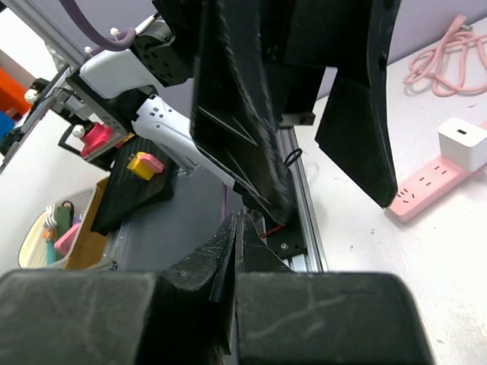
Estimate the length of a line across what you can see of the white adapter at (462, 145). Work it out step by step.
Real span ≈ 6.7 cm
Opposite edges: (462, 120), (462, 168)
Apparent span = 168 - 120 = 48 px
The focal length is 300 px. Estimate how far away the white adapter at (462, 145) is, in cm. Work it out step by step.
Depth = focal length * real span / apparent span = 300 * 6.7 / 48 = 41.9 cm
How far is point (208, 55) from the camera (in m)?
0.153
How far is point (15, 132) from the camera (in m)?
0.644
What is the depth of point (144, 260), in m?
0.718
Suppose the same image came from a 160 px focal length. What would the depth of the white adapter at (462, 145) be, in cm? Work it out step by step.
Depth = focal length * real span / apparent span = 160 * 6.7 / 48 = 22.3 cm
